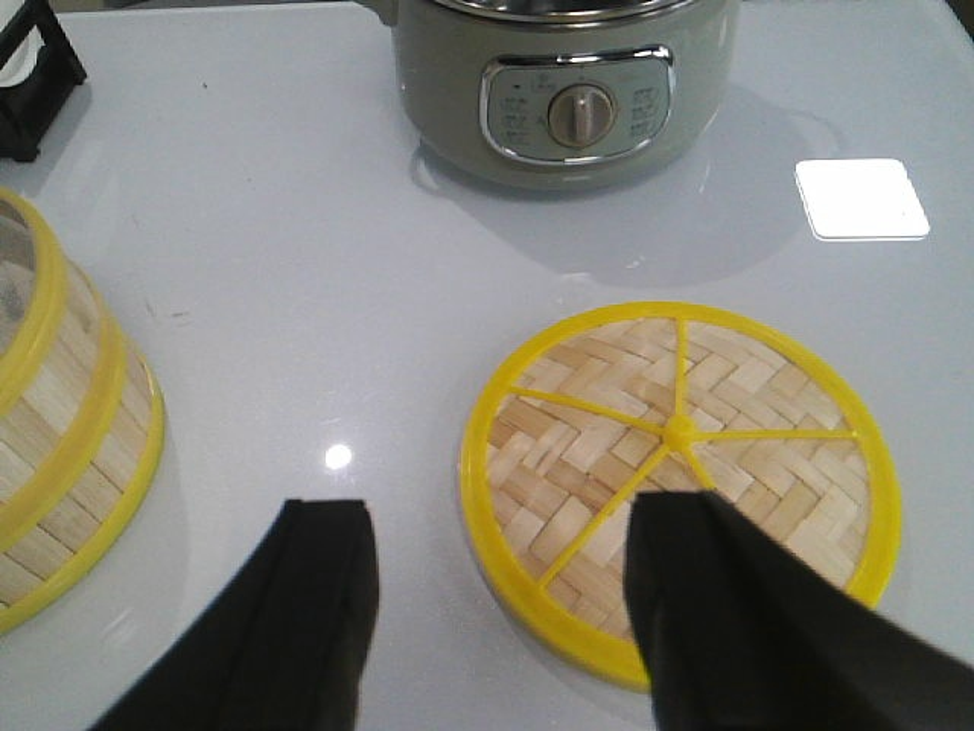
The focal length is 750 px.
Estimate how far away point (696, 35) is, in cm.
46.5
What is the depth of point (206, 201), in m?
0.565
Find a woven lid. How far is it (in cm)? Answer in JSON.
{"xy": [633, 396], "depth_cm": 39.9}
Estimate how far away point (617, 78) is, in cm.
45.2
